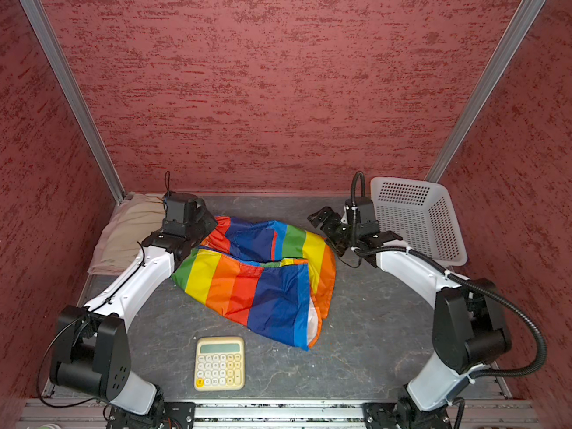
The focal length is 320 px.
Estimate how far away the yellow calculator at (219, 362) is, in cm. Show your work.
Physical size ≈ 13.0 cm
Endpoints: (194, 362), (244, 362)
Size in pixels = 244 − 194 = 50 px
Distance = focal length × physical size ÷ size in pixels = 320 × 13.0 ÷ 50 = 83.2 cm
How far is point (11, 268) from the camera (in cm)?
72.6
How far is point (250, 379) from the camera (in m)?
0.81
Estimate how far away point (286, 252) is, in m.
1.03
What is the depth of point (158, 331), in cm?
89.5
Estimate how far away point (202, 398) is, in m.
0.78
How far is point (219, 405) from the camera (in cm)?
78.4
